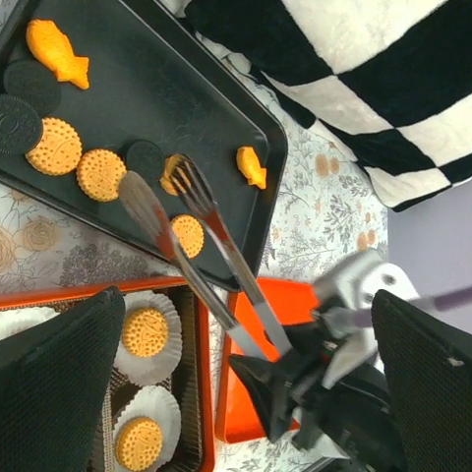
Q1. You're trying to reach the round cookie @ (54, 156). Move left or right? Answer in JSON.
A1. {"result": "left"}

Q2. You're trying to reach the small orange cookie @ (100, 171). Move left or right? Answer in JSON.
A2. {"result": "left"}

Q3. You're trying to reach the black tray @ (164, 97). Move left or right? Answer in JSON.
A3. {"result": "left"}

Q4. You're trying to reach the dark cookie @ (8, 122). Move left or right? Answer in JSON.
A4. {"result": "left"}

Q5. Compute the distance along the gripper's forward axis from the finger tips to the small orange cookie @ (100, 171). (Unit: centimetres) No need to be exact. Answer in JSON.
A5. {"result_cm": 22}

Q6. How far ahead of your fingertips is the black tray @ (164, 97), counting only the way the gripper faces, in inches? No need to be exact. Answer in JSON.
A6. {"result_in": 13}

